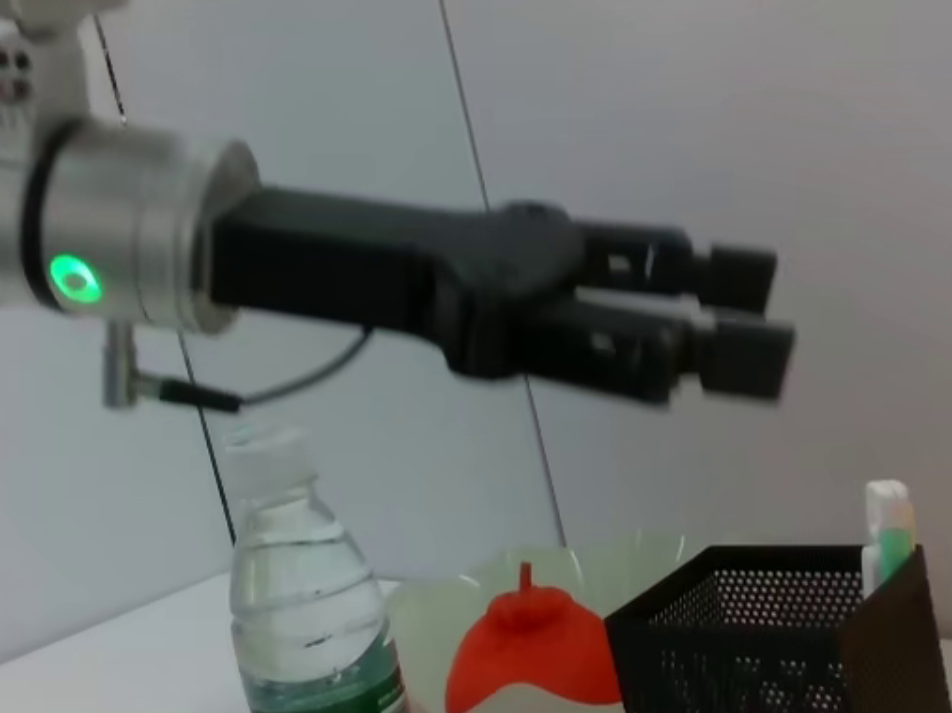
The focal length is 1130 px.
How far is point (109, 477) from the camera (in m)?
0.955
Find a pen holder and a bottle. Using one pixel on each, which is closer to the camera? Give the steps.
Pen holder: at (785, 698), depth ≈ 31.2 cm
Bottle: at (314, 650), depth ≈ 41.4 cm
Comparison: 31.2 < 41.4
Closer to the camera: pen holder
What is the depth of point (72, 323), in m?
0.941
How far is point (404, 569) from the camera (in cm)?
83.7
